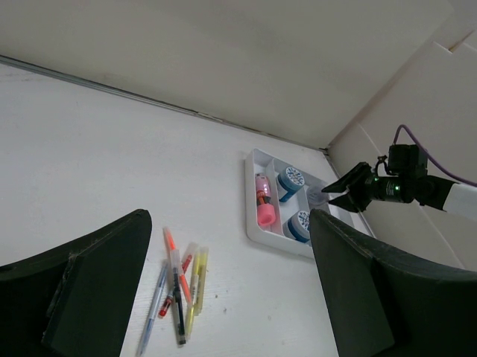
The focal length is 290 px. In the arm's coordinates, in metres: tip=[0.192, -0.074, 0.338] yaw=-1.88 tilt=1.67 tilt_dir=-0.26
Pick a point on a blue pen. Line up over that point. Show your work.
Blue pen: pixel (161, 282)
Spot straight below the gripper: below the image
Gap right in the image ≈ 0.051 m
Gap up in the image ≈ 0.119 m
Image right, in the arm's axes = (cos(yaw), sin(yaw)) = (cos(-1.88), sin(-1.88)) = (-0.304, -0.953)
Image up, in the arm's axes = (-sin(yaw), cos(yaw)) = (0.953, -0.304)
Move = gap right × image right + gap up × image up = 0.051 × (-0.304, -0.953) + 0.119 × (0.953, -0.304) = (0.098, -0.085) m
Goal = tip + move = (0.192, -0.074) + (0.098, -0.085) = (0.290, -0.159) m
Distance to move = √(0.098² + (-0.085)²) = 0.130 m
Already lined up (within 0.02 m)? 0.130 ≥ 0.02, so no
